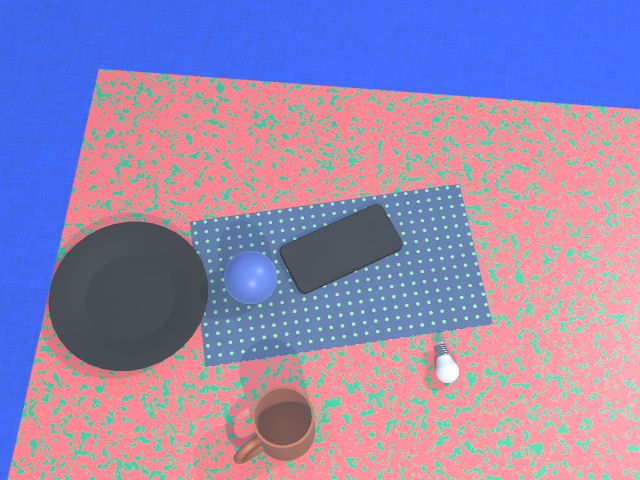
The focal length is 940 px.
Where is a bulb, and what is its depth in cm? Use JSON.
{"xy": [445, 364], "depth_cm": 113.7}
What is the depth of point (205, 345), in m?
1.176
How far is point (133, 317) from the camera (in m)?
1.187
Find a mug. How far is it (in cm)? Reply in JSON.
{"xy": [280, 426], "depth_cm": 113.1}
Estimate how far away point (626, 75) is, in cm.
217.9
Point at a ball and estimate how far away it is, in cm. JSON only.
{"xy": [250, 277], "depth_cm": 114.3}
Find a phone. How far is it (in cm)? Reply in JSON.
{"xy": [340, 248], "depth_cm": 121.9}
